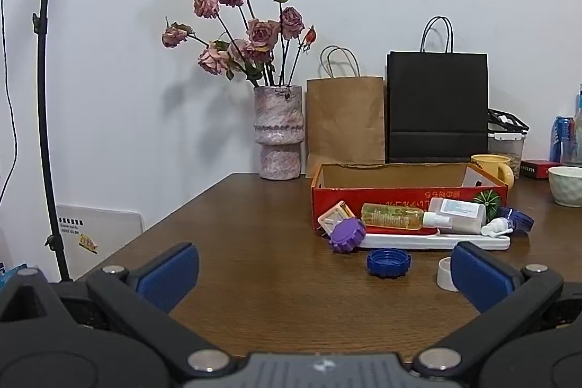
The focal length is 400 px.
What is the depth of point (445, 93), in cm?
94.0
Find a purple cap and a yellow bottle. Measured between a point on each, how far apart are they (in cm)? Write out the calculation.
Purple cap: pixel (348, 235), depth: about 52.8 cm
Yellow bottle: pixel (392, 217), depth: about 54.0 cm
Offset across the image: about 6.6 cm
Depth offset = 54.0 - 52.8 = 1.2 cm
Distance = sqrt(offset across the image^2 + depth offset^2) = sqrt(6.6^2 + 1.2^2) = 6.7 cm
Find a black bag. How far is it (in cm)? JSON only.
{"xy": [437, 107], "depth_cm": 94.6}
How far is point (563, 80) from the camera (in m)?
1.00
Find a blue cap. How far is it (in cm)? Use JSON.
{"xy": [387, 262], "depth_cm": 47.2}
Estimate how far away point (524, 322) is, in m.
0.07
